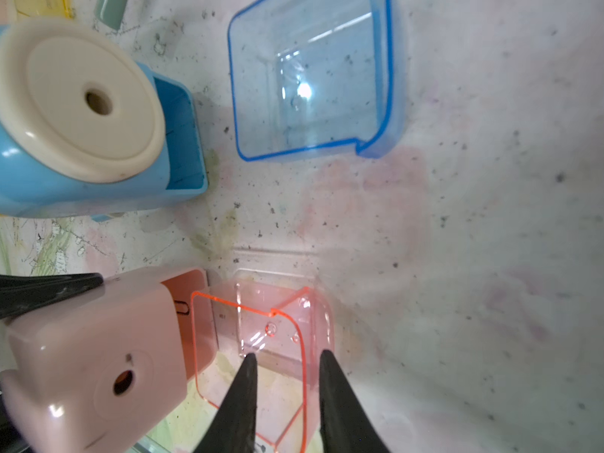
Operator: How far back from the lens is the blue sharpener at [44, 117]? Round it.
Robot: 0.07 meters
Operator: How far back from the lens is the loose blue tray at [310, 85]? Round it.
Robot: 0.11 meters
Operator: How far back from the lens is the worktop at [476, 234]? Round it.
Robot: 0.09 meters
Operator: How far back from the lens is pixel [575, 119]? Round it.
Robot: 0.08 meters
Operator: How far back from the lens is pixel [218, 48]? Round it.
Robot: 0.13 meters
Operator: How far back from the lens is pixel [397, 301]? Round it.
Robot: 0.10 meters
